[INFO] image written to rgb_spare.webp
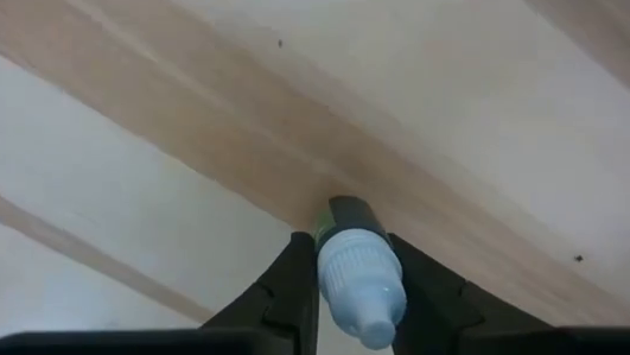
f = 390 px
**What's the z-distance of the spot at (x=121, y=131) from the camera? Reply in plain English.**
That's 108 mm.

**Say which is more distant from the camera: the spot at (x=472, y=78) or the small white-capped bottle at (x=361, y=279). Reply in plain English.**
It would be the spot at (x=472, y=78).

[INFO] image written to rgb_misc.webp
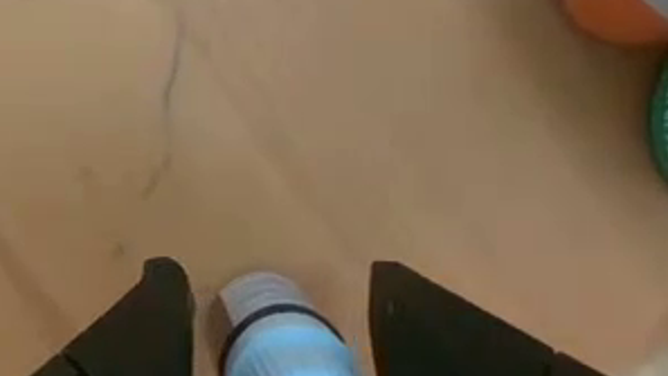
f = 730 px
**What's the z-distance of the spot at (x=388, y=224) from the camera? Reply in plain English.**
About 133 mm from the camera.

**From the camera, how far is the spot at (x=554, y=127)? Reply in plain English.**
It's roughly 139 mm from the lens.

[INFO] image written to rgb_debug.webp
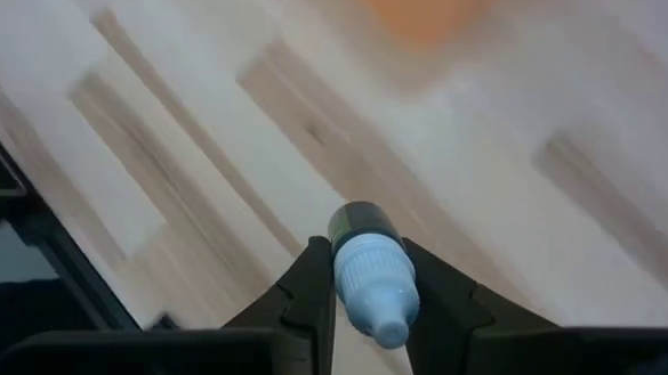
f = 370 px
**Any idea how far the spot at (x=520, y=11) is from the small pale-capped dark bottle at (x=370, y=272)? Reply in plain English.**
Straight line: 202 mm.

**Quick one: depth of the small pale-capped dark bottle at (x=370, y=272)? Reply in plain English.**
It's 79 mm away.

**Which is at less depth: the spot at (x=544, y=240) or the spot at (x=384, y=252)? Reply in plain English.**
Closer: the spot at (x=384, y=252)

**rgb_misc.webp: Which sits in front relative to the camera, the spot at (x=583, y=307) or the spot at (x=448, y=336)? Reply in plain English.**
The spot at (x=448, y=336) is nearer.

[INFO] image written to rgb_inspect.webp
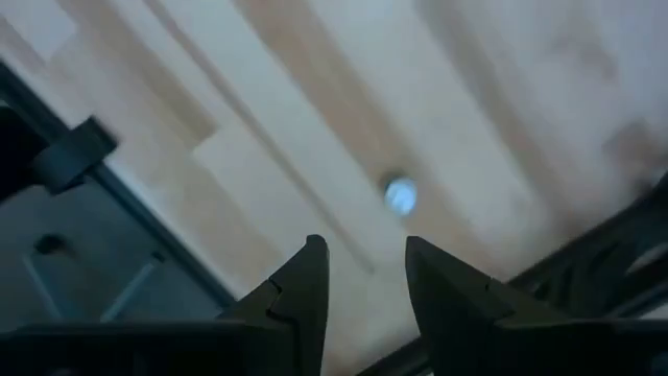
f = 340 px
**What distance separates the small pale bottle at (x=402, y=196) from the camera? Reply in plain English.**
Approximately 216 mm.

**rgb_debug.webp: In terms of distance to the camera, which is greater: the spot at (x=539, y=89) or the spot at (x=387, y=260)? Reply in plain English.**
The more distant is the spot at (x=539, y=89).

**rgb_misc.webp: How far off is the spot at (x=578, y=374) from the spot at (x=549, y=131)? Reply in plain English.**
Best guess: 71 mm.

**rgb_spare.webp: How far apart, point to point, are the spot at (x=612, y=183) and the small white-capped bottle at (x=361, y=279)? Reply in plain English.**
That's roughly 102 mm.

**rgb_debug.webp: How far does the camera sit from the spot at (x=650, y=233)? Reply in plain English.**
I'd say 194 mm.

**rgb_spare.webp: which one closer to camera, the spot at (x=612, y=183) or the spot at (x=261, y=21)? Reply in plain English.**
That would be the spot at (x=261, y=21).

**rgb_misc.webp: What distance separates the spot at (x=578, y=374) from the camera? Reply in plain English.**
About 75 mm from the camera.

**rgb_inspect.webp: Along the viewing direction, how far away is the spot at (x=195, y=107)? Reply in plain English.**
It's about 230 mm away.

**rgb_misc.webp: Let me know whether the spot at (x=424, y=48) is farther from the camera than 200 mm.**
no

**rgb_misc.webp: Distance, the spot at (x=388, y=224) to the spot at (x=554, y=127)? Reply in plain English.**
Straight line: 35 mm.

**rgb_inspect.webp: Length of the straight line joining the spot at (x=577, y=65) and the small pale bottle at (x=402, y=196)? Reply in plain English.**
Estimated: 149 mm.

